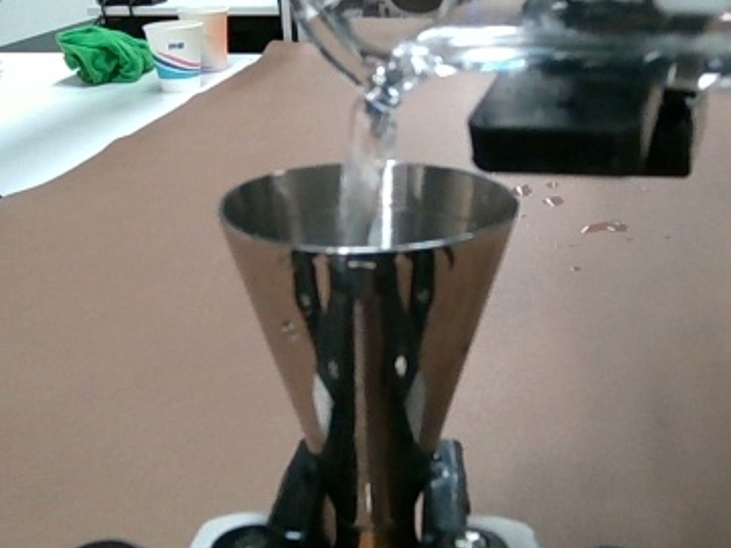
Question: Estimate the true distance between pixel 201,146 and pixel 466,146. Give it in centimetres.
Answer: Estimated: 25.8 centimetres.

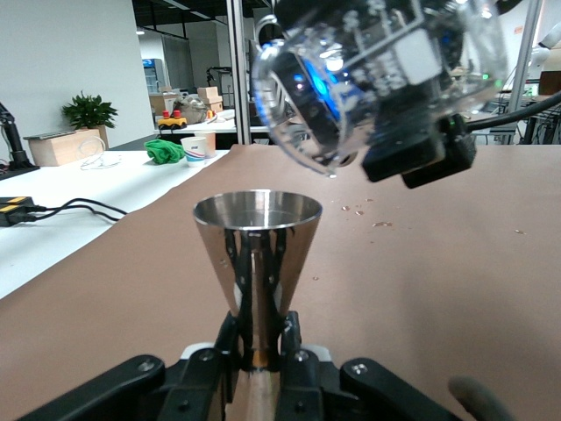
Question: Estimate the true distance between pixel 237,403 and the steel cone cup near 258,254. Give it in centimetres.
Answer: Estimated: 10.6 centimetres.

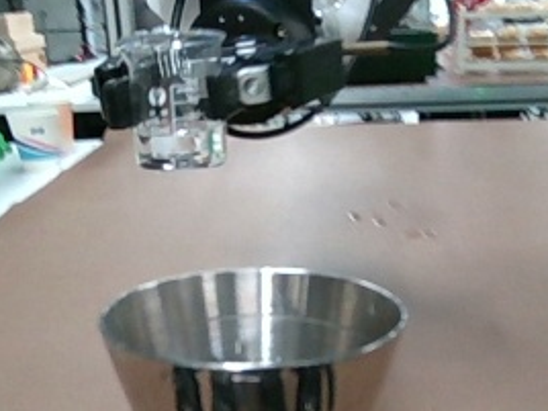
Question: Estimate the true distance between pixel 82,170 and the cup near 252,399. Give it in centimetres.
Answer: Estimated: 111.5 centimetres.

